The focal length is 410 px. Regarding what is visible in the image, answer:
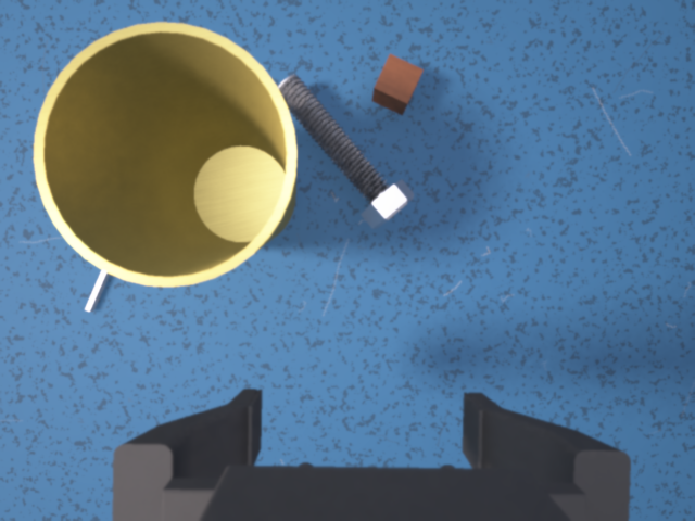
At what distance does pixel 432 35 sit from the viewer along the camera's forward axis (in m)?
0.23

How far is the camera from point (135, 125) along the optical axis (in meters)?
0.17

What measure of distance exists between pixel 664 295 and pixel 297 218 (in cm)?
21.2

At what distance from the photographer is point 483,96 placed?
0.23 meters

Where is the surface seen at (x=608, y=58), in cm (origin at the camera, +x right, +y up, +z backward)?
(14.5, 11.2, -22.6)

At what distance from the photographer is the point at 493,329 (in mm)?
231

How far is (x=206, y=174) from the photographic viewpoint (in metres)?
0.22

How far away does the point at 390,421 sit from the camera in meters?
0.23

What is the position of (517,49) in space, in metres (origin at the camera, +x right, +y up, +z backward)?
(0.094, 0.117, -0.226)

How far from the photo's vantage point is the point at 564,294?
0.756 ft

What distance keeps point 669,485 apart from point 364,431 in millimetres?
178

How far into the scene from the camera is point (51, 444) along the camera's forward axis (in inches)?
9.18

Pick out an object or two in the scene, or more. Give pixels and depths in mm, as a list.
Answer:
- block (396, 84): 208 mm
- bolt (344, 153): 210 mm
- cup (166, 154): 192 mm

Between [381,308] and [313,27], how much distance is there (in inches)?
6.34

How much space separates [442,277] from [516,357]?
0.06 metres
